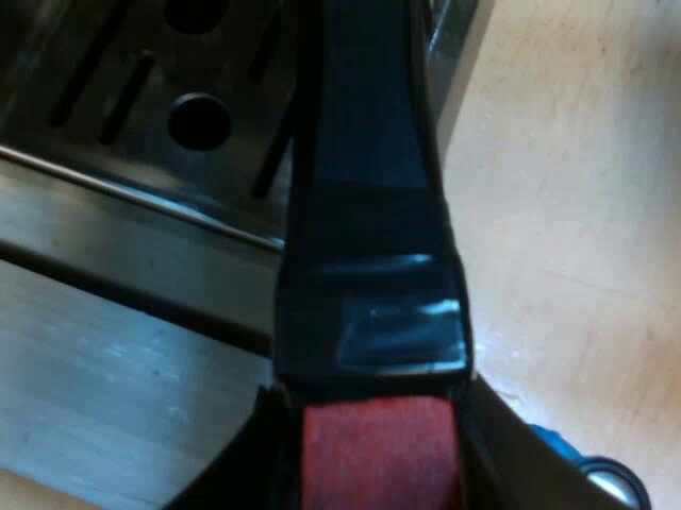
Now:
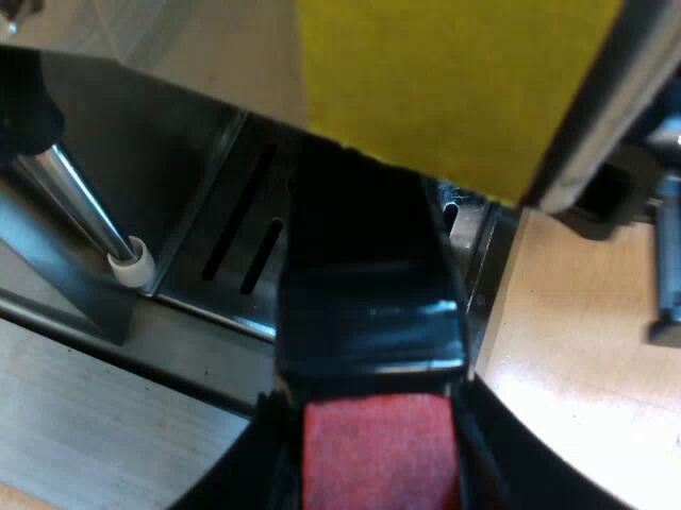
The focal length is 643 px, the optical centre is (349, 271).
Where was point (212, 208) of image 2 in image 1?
[63, 41]
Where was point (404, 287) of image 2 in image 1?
moved
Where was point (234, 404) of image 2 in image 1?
[95, 280]
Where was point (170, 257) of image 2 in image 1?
[7, 100]
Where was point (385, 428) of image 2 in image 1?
moved
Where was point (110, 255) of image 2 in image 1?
out of view
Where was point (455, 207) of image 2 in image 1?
hidden
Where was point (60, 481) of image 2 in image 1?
out of view
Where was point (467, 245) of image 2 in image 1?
hidden
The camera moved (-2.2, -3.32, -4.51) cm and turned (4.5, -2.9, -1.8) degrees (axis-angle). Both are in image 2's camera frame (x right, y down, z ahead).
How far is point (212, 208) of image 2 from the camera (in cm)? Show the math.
Match in image 1: (63, 41)
Lens distortion: small
Without the rotation = (63, 41) rotated by (-4.5, 2.9, 1.8) degrees = (114, 93)
Parallax in y = 93 − 208 = -115 px
Pixels from centre = 93 − 271 = -178 px
Depth = (focal length × move down − pixels from centre × move ahead) / parallax = (643 × (-3.32) − (-178) × (-4.51)) / (-115) = (-2134.76 − 802.78) / (-115) = -2937.54 / (-115) = 25.5 cm
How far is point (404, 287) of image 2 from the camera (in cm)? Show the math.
Match in image 1: it moved, so can't triangulate
Depth ≈ 8.8 cm
